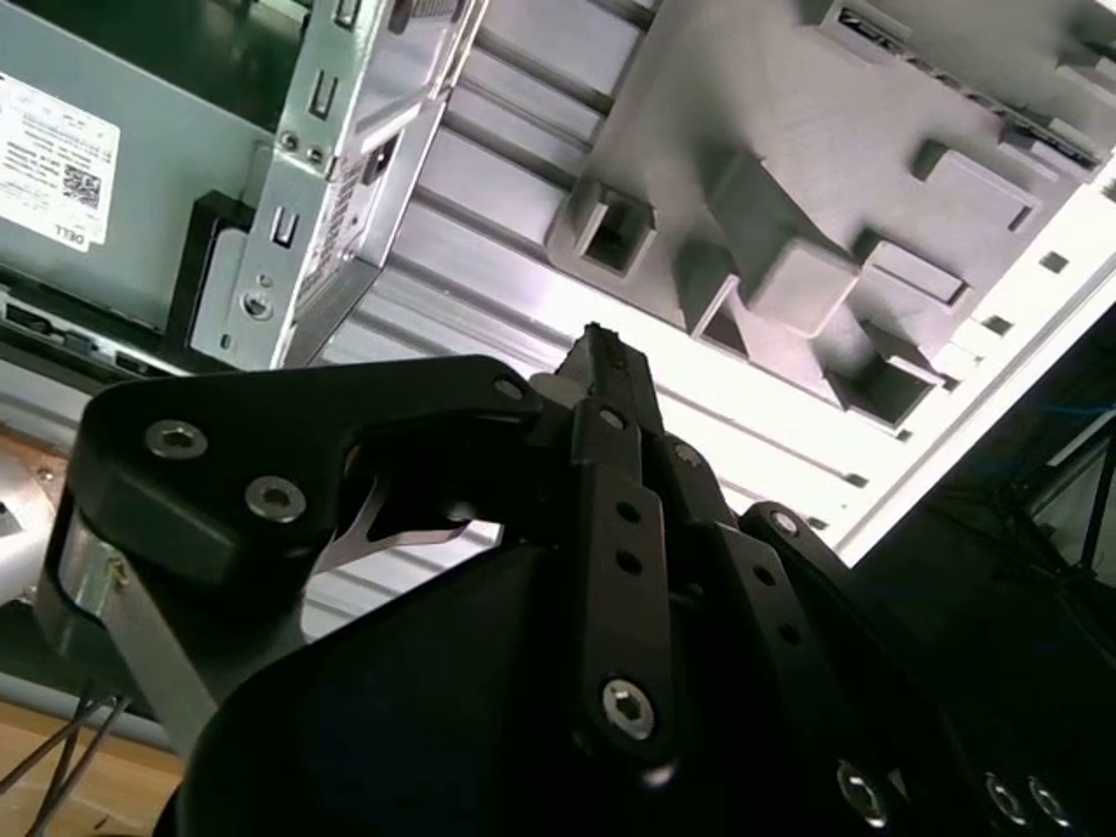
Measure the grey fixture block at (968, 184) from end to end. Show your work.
True span ≈ 6.1 cm
Edge pixels: (920, 156), (1028, 220)
Apparent span = √((1028 − 920)² + (220 − 156)²) = 126 px
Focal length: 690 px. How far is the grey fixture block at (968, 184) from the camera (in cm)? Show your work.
Distance = focal length × true span / apparent span = 690 × 6.1 / 126 = 33.4 cm
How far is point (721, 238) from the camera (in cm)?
34.9
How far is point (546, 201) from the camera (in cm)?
35.1
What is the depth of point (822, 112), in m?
0.316
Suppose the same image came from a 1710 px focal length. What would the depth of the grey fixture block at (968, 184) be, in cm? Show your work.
Distance = focal length × true span / apparent span = 1710 × 6.1 / 126 = 82.8 cm
